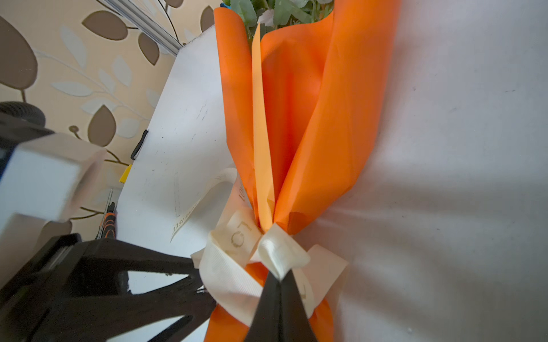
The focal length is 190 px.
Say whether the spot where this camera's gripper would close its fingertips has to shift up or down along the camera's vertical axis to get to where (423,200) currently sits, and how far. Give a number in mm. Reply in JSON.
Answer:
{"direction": "up", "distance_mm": 29}

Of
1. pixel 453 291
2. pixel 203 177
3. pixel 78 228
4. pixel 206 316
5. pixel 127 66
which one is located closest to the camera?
pixel 453 291

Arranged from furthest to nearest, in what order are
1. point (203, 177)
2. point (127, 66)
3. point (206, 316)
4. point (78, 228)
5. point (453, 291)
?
point (127, 66) → point (78, 228) → point (203, 177) → point (206, 316) → point (453, 291)

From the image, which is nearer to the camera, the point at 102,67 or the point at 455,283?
the point at 455,283

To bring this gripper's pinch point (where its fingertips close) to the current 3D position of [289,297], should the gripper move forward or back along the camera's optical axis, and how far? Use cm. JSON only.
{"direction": "back", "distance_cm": 2.3}

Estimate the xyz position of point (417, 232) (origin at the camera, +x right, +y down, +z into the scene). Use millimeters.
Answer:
(91, 41, 127)

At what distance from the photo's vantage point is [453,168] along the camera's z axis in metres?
0.12

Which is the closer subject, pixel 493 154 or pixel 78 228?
pixel 493 154

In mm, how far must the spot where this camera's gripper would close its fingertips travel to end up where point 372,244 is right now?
83

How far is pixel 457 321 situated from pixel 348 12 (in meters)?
0.17

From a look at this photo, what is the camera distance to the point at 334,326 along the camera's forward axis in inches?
5.46

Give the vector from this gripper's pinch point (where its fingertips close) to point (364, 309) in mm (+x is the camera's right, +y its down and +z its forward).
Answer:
(59, 42, 37)

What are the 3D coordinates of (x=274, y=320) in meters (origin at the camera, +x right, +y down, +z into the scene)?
(-0.002, 0.047, 0.062)

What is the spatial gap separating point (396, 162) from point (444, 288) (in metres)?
0.08

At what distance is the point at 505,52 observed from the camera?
0.13 metres

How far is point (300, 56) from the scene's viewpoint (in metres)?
0.16

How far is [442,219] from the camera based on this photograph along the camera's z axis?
0.397ft

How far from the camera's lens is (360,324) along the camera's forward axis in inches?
5.15

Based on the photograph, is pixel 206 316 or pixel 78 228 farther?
pixel 78 228

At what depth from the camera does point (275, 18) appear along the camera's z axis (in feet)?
0.86

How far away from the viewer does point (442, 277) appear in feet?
0.37

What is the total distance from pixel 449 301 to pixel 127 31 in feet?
2.83

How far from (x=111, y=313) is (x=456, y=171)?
225mm

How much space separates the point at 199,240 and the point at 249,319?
6.44 inches

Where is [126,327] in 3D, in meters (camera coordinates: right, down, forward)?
(-0.093, 0.091, 0.115)

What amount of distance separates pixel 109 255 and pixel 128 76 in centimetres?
64.9

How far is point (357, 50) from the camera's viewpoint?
0.373ft
